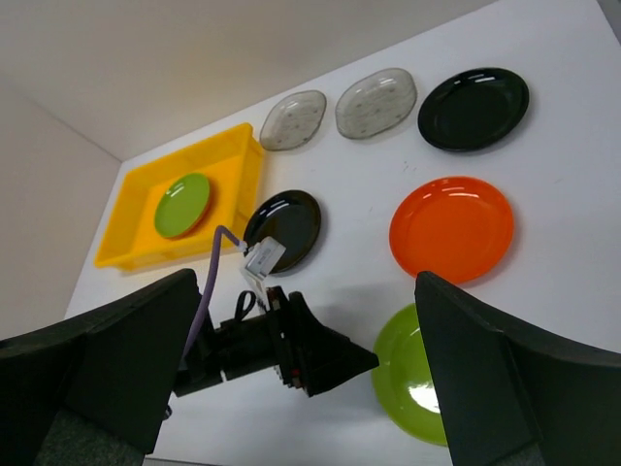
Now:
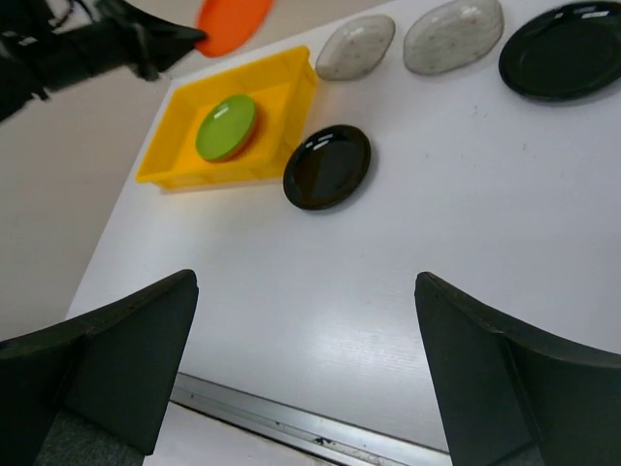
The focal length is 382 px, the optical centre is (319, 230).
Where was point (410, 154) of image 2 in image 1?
[356, 210]
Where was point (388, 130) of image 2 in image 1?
[333, 191]
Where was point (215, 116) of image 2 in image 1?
[172, 195]
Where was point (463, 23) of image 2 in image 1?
[383, 92]
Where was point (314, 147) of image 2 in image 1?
[268, 213]
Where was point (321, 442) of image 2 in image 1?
out of view
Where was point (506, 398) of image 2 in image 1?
on the gripper
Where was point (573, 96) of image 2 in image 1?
[482, 146]
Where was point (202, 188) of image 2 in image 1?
[163, 266]
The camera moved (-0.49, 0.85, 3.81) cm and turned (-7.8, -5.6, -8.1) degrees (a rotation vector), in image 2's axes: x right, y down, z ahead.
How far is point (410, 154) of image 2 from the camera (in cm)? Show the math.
Same point in image 1: (356, 210)
Lens distortion: small
Without the rotation = (356, 210) rotated by (7.8, 5.6, 8.1) degrees = (401, 165)
Parallax in y = 165 - 154 = 11 px
Pixels from centre = 165 - 230 = -65 px
Depth = (focal length * move down - pixels from centre * move ahead) / parallax = (382 * 0.85 - (-65) * 3.81) / 11 = (324.7 - (-247.65)) / 11 = 572.35 / 11 = 52.0 cm
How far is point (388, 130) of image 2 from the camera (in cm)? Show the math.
Same point in image 1: (333, 191)
Lens distortion: small
Without the rotation = (333, 191) rotated by (7.8, 5.6, 8.1) degrees = (381, 142)
Parallax in y = 142 - 130 = 12 px
Pixels from centre = 142 - 230 = -88 px
Depth = (focal length * move down - pixels from centre * move ahead) / parallax = (382 * 0.85 - (-88) * 3.81) / 12 = (324.7 - (-335.28)) / 12 = 659.98 / 12 = 55.0 cm
